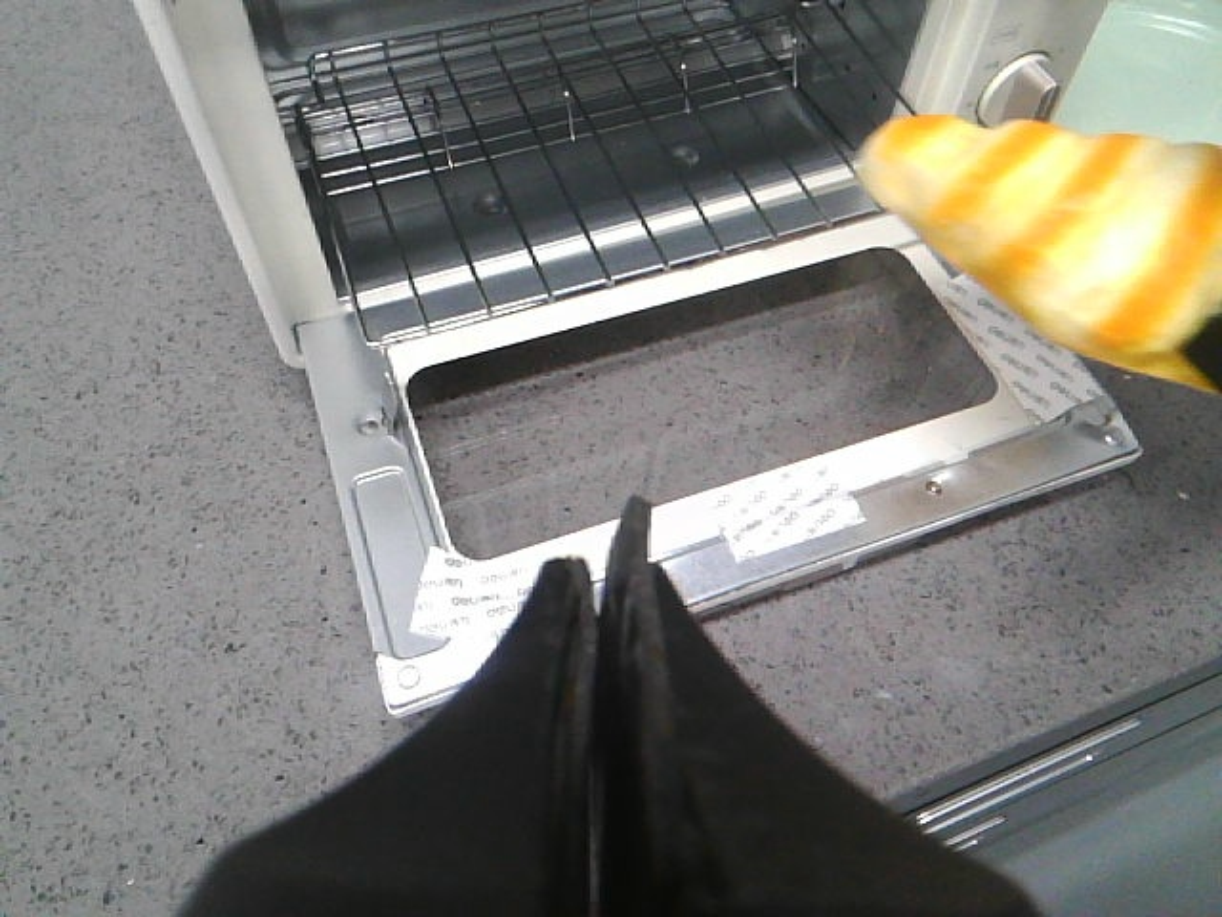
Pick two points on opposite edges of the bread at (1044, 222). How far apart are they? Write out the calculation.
Real span ≈ 6.2 cm
Edge pixels: (1032, 323), (1057, 126)
Span in pixels = √((1057 - 1032)² + (323 - 126)²) = 199 px
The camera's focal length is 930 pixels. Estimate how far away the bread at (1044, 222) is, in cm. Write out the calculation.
Distance = focal length × real span / span in pixels = 930 × 6.2 / 199 = 29.0 cm
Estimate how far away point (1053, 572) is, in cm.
35.4
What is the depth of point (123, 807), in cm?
30.1
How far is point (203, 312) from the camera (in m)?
0.427
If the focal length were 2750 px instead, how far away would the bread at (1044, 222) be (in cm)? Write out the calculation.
Distance = focal length × real span / span in pixels = 2750 × 6.2 / 199 = 85.7 cm
